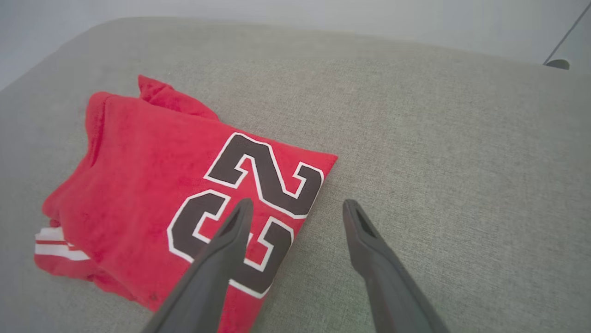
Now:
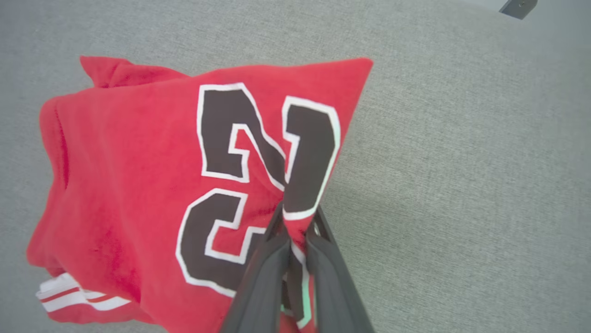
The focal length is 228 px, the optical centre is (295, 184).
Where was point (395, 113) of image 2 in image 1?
[477, 127]
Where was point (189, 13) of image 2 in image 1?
[289, 64]
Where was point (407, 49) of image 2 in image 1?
[474, 84]
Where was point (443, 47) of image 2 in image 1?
[505, 83]
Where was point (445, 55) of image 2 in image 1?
[509, 88]
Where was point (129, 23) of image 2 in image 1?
[242, 70]
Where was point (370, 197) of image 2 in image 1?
[470, 195]
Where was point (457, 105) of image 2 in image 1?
[533, 123]
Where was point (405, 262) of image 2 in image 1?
[523, 261]
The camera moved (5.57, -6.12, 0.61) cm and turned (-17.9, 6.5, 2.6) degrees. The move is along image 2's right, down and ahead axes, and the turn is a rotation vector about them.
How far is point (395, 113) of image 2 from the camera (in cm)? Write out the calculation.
Match in image 1: (477, 127)
Lens distortion: small
Corrected for the turn = (477, 127) rotated by (17.9, -6.5, -2.6) degrees = (455, 42)
Shift in y = 42 - 113 = -71 px
Pixels from centre = 42 - 184 = -142 px
Depth = (focal length * move down - pixels from centre * move ahead) / shift = (228 * (-6.12) - (-142) * 0.61) / (-71) = (-1395.36 - (-86.62)) / (-71) = -1308.74 / (-71) = 18.4 cm
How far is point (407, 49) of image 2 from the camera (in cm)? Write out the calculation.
Match in image 1: (474, 84)
Lens distortion: small
Corrected for the turn = (474, 84) rotated by (17.9, -6.5, -2.6) degrees = (461, -13)
Shift in y = -13 - 49 = -62 px
Pixels from centre = -13 - 184 = -197 px
Depth = (focal length * move down - pixels from centre * move ahead) / shift = (228 * (-6.12) - (-197) * 0.61) / (-62) = (-1395.36 - (-120.17)) / (-62) = -1275.19 / (-62) = 20.6 cm
